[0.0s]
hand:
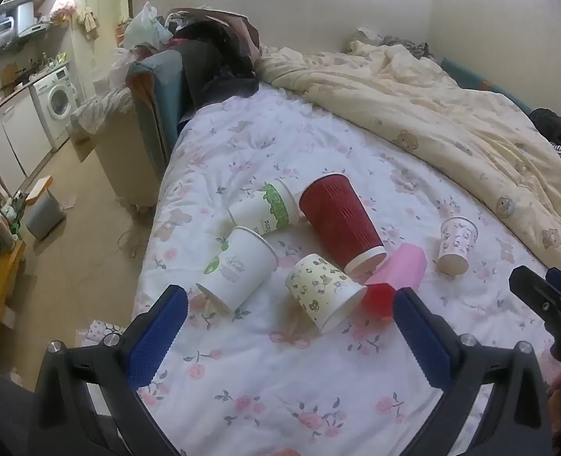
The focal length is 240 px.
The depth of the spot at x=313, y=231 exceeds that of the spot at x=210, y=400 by 0.17 m.
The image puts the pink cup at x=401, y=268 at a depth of 0.25 m.
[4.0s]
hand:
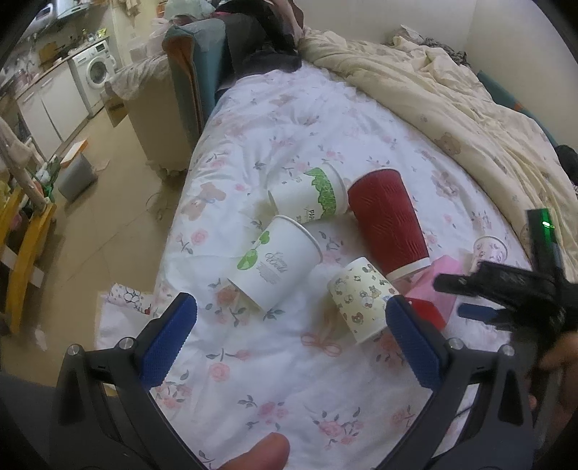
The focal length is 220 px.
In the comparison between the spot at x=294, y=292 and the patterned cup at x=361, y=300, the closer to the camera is the patterned cup at x=361, y=300.
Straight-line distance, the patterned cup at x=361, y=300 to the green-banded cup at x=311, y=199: 0.12 m.
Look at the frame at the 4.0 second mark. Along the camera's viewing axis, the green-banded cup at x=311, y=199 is 0.25 m out.
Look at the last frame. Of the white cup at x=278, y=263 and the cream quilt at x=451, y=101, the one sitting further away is the cream quilt.
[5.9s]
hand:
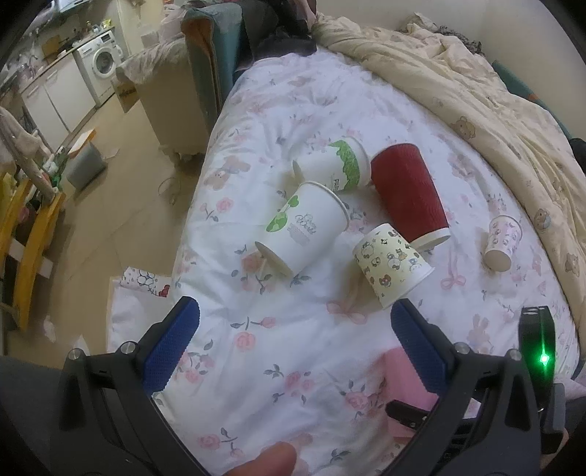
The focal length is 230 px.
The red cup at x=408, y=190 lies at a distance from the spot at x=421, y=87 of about 0.42 m.
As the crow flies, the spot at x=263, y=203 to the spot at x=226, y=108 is 0.25 m.
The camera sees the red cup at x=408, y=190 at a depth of 0.24 m.
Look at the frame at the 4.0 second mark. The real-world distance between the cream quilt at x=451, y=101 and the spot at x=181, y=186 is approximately 1.14 m.
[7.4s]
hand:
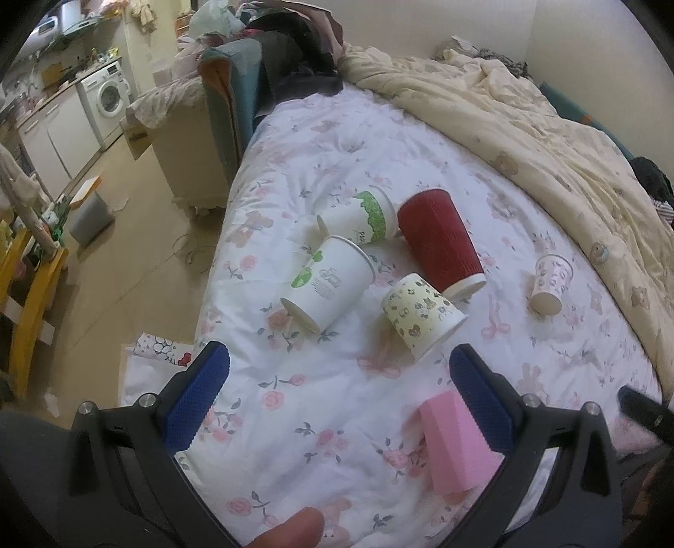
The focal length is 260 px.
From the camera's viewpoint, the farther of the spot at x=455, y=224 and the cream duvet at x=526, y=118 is the cream duvet at x=526, y=118.
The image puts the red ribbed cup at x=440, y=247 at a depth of 0.28 m.
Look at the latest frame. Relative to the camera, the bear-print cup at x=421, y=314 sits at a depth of 0.22 m.
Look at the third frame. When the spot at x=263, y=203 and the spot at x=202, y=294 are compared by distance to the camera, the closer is the spot at x=202, y=294.
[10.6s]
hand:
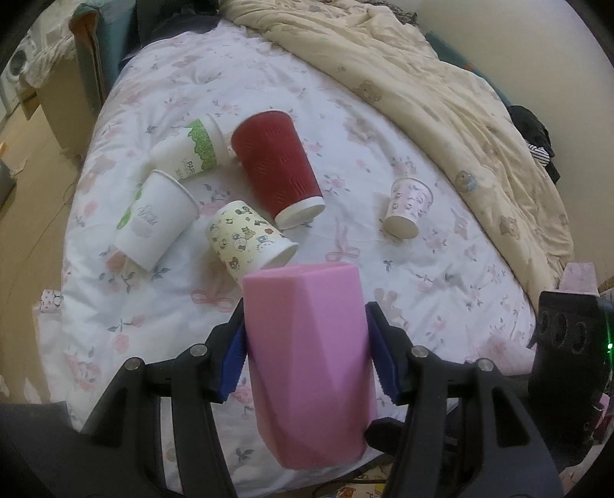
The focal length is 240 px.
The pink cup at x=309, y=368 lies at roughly 0.07 m from the camera.
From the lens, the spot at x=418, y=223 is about 0.30 m away.
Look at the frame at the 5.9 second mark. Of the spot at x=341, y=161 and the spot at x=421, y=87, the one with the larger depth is the spot at x=421, y=87.
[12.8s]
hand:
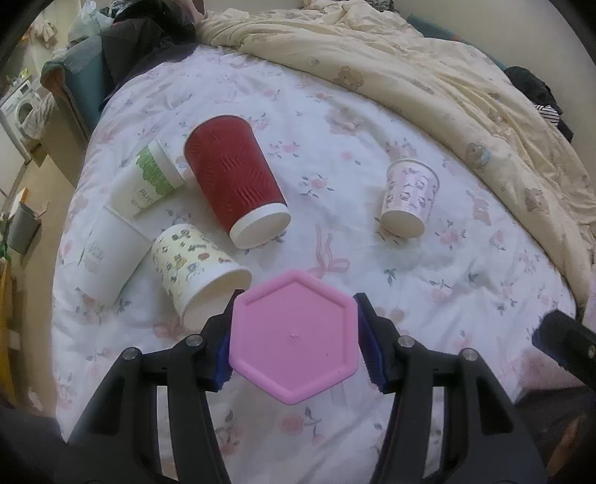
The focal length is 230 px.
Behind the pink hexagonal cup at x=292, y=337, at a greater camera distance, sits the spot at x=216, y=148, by 0.12 m.
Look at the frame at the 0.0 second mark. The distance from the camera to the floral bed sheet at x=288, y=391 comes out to 0.21 m.
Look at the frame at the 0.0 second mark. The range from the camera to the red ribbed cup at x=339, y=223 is 0.29 m.
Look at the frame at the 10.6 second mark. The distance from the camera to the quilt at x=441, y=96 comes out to 0.54 m.
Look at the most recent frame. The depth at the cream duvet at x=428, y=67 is 0.45 m.
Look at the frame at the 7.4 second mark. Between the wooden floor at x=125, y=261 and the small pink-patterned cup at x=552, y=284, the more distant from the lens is the wooden floor.
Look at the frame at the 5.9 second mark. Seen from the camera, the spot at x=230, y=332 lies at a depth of 0.20 m.
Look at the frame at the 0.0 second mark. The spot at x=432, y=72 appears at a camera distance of 0.84 m.
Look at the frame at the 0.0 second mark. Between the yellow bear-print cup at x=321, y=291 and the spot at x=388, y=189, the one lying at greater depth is the spot at x=388, y=189.
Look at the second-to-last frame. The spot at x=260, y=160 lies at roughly 0.24 m from the camera.
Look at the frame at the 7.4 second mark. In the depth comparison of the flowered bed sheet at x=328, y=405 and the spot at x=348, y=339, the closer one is the flowered bed sheet at x=328, y=405.
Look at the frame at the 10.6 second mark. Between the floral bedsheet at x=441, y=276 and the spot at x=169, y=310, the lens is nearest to the spot at x=169, y=310.
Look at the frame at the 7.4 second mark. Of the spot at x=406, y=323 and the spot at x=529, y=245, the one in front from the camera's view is the spot at x=406, y=323.
